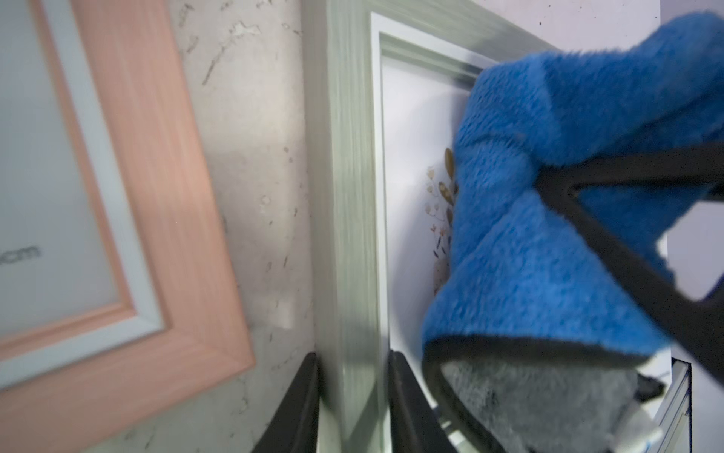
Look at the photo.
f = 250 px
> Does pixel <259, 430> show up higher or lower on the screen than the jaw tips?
Lower.
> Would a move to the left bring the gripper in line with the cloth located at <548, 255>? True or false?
False.
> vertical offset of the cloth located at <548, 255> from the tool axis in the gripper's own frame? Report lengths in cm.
4.1 up
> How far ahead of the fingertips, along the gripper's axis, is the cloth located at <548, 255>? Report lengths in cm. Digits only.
0.8
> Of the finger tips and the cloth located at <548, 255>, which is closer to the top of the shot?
The cloth located at <548, 255>.
